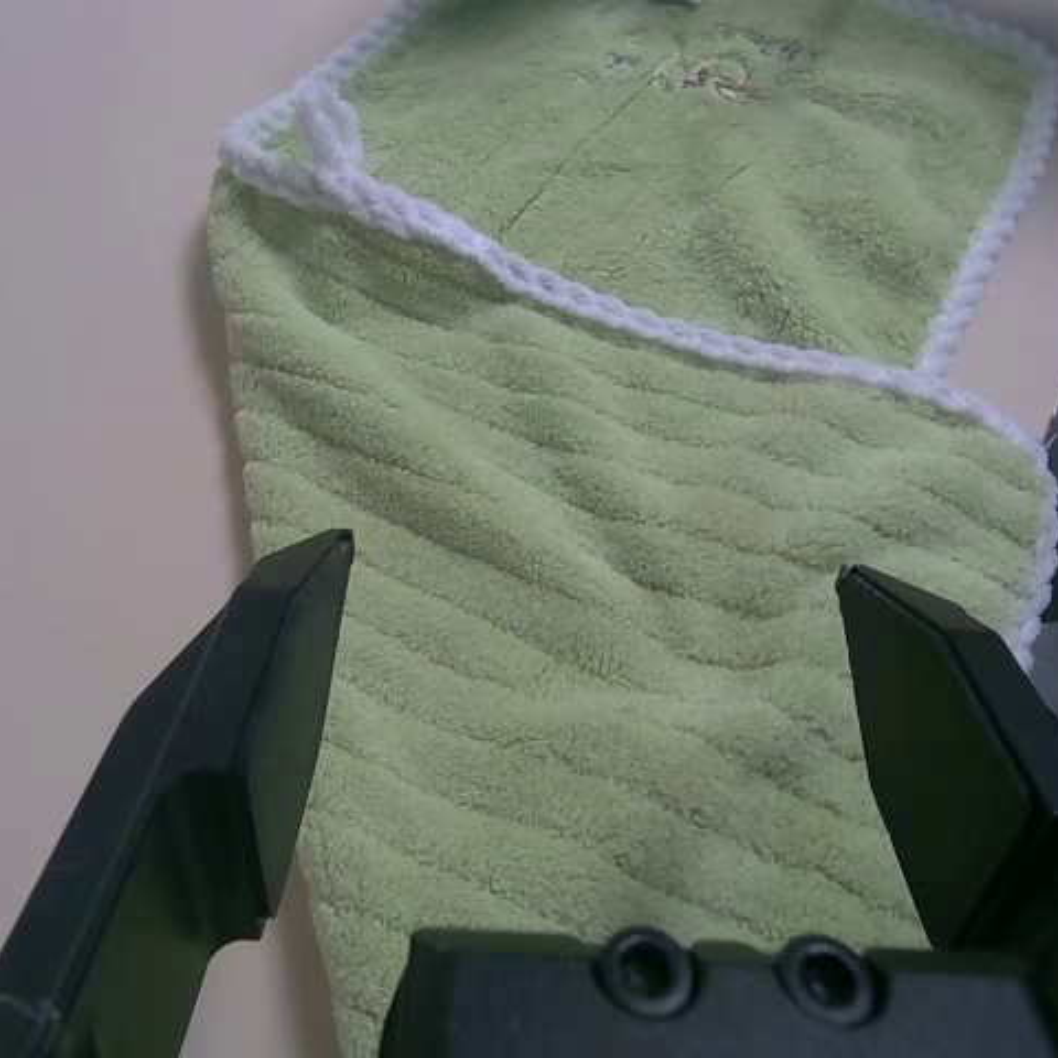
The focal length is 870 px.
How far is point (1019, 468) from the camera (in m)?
0.216
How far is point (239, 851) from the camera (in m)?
0.084
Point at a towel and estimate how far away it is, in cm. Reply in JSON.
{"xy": [600, 287], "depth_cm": 25.3}
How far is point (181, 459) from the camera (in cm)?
23.0
